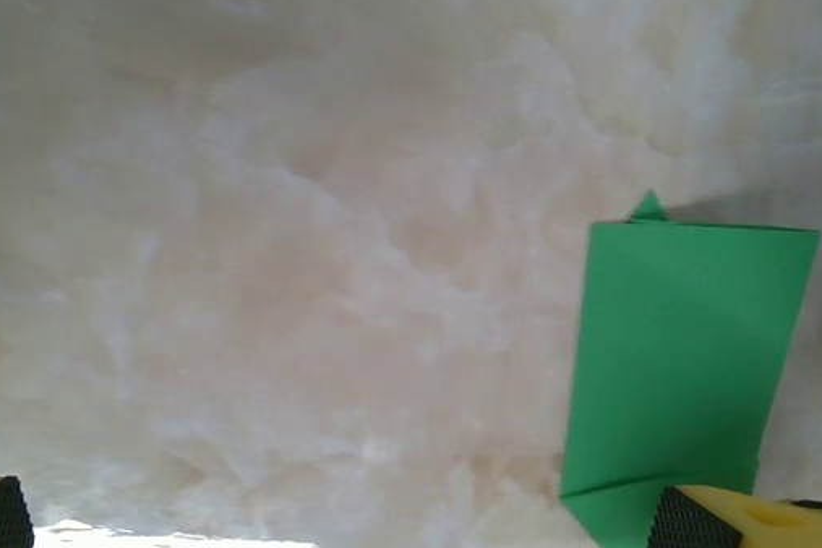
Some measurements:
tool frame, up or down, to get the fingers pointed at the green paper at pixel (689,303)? It's down.
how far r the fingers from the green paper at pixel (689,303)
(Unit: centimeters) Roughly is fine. 20 cm, roughly.
